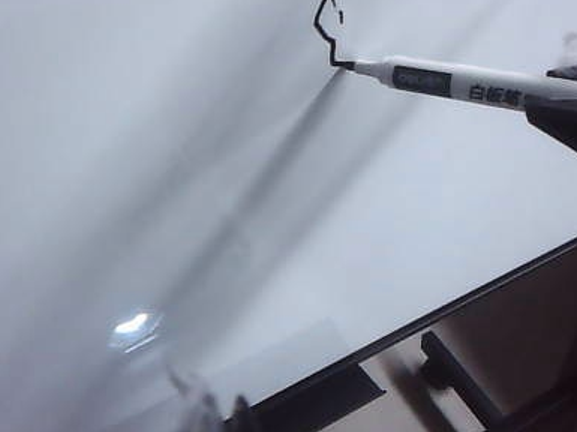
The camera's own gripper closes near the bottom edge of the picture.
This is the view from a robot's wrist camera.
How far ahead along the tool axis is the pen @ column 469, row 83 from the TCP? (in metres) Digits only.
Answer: 0.194
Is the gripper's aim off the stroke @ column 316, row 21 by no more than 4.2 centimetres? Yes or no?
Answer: yes
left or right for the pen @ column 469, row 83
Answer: right
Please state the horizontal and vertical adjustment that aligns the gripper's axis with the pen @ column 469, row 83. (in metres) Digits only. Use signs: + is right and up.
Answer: (0.082, -0.032)
